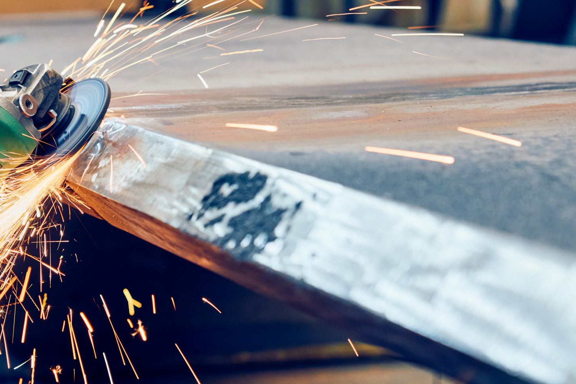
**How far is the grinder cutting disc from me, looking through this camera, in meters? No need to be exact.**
1.3 m

